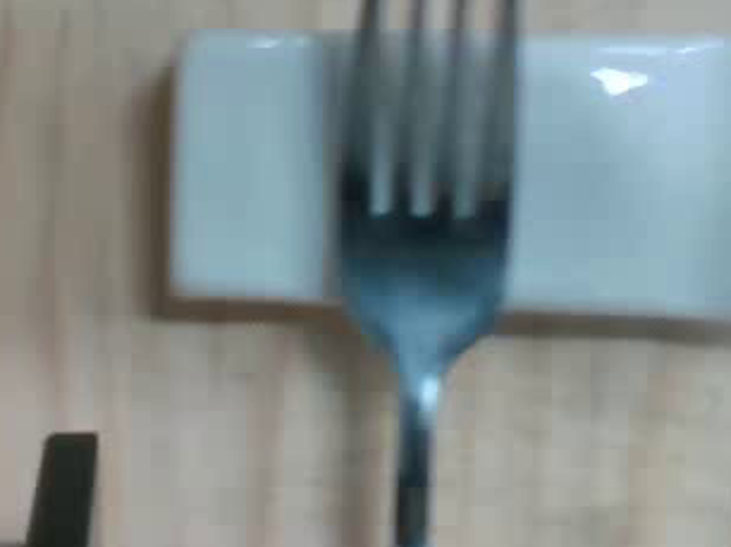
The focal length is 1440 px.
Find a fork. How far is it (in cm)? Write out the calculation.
Pixel: (426, 161)
Endpoints: (346, 304), (498, 311)
Span in the image = √((498 − 346)² + (311 − 304)²) = 152 px
Real span ≈ 2.4 cm
Depth = focal length × real span / span in the image = 1440 × 2.4 / 152 = 22.7 cm
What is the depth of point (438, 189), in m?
0.235
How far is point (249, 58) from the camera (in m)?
0.243
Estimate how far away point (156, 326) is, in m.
0.257
